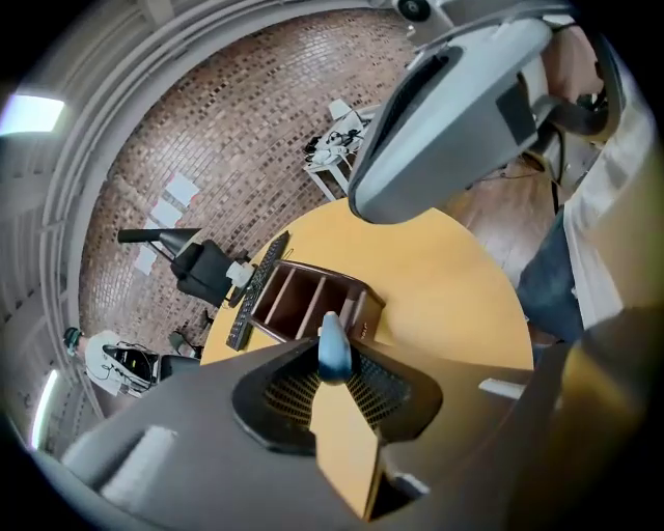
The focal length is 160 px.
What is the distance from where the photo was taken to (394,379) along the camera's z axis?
0.181 ft

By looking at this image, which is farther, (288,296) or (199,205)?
(199,205)

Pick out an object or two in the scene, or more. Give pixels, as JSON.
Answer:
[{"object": "box", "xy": [306, 302]}]

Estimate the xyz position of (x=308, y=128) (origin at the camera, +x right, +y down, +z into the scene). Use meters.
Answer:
(-0.239, -1.420, 1.337)

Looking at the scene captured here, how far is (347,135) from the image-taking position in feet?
3.42

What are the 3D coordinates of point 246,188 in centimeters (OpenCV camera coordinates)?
(-84.2, -74.1, 135.6)

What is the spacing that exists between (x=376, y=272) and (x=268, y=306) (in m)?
0.19

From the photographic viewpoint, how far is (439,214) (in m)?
0.25

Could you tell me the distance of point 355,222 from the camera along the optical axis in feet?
1.31

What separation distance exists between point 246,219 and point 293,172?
0.69 meters

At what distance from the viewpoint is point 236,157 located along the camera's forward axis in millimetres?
1180

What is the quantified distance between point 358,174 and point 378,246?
253mm

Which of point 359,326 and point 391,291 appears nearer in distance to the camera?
point 359,326

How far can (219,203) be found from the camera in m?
1.29

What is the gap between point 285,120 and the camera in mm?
1211

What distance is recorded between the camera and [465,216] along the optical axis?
950 millimetres

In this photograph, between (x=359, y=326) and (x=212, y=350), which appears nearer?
(x=359, y=326)

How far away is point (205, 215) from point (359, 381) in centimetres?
180.9
